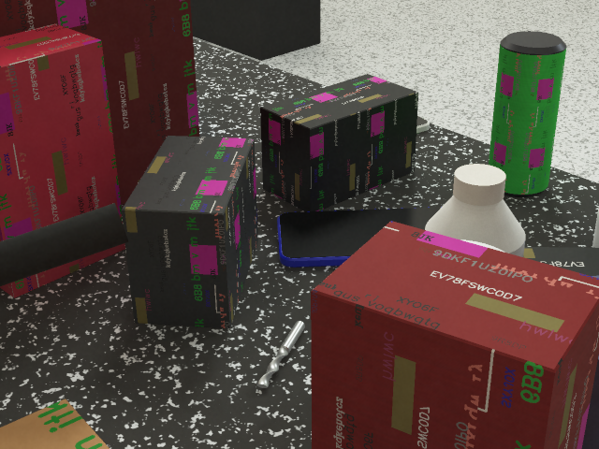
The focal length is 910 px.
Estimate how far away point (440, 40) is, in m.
3.77
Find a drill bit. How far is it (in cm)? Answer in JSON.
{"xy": [282, 353], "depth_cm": 59.2}
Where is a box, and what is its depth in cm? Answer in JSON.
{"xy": [192, 231], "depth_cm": 59.1}
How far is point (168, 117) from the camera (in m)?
0.79
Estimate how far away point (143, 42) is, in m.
0.75
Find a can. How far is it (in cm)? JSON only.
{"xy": [526, 109], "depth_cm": 75.0}
